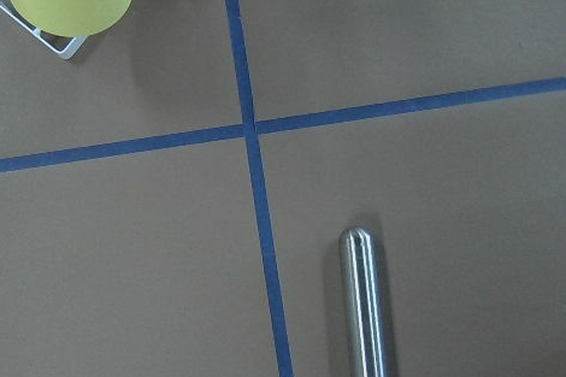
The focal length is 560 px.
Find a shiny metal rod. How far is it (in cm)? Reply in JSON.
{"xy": [358, 258], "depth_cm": 38.8}
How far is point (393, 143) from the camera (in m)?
0.408
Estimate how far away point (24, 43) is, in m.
0.419
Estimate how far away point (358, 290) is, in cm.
38.8
